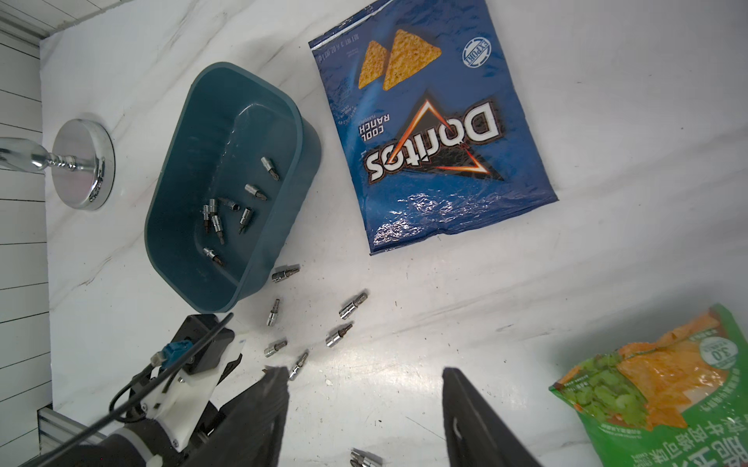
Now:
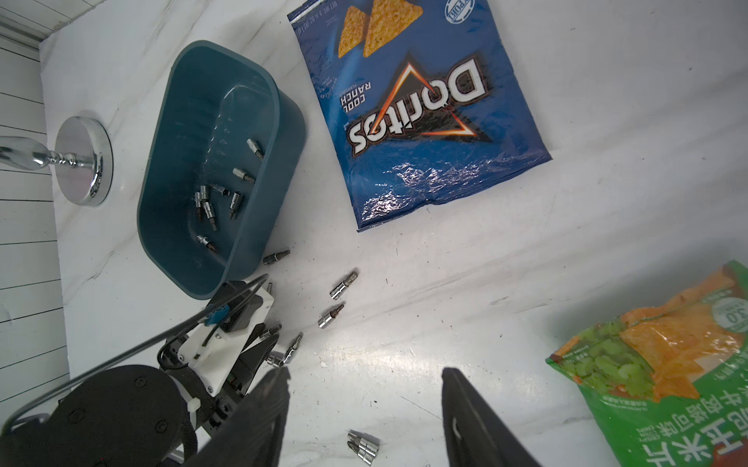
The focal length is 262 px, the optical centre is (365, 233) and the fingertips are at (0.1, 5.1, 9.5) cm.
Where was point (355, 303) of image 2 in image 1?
[363, 324]
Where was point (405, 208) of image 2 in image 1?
[417, 235]
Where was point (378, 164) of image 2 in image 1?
[393, 193]
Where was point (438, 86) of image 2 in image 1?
[455, 124]
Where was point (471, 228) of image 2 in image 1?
[480, 257]
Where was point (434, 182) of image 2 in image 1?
[446, 213]
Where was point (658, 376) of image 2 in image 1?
[651, 406]
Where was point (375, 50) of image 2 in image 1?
[394, 85]
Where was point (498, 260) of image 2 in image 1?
[505, 290]
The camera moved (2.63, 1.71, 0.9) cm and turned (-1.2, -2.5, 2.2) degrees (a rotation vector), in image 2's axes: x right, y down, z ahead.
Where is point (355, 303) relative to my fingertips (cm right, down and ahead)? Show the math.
Same point in image 1: (363, 324)
Lens distortion: small
Without the rotation = (363, 324) rotated by (1.2, 2.5, -2.2) degrees = (378, 318)
Shift in x = 378 - 355 = 23 px
Pixels from centre = 378 - 365 = 13 px
Depth = (focal length * move right - pixels from centre * move ahead) / shift = (262 * 2.63 - 13 * 0.9) / 23 = (689.06 - 11.7) / 23 = 677.36 / 23 = 29.5 cm
Right of the camera ~ -1.2 cm
Down from the camera ~ 7.3 cm
From the fingertips = (right, down, depth) - fingertips = (-1.2, 7.3, 29.5) - (0.1, 5.1, 9.5) = (-1.3, 2.2, 20.0) cm
Would the fingertips close on that exact spot? no
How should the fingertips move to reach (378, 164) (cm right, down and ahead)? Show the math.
Same point in image 1: (393, 193)
Lens distortion: small
Without the rotation = (393, 193) rotated by (1.2, 2.5, -2.2) degrees = (403, 186)
Shift in x = 403 - 378 = 25 px
Pixels from centre = 403 - 365 = 38 px
Depth = (focal length * move right - pixels from centre * move ahead) / shift = (262 * 2.63 - 38 * 0.9) / 25 = (689.06 - 34.2) / 25 = 654.86 / 25 = 26.2 cm
Right of the camera ~ 1.3 cm
Down from the camera ~ -6.4 cm
From the fingertips = (right, down, depth) - fingertips = (1.3, -6.4, 26.2) - (0.1, 5.1, 9.5) = (1.2, -11.5, 16.7) cm
Would the fingertips close on that exact spot? no
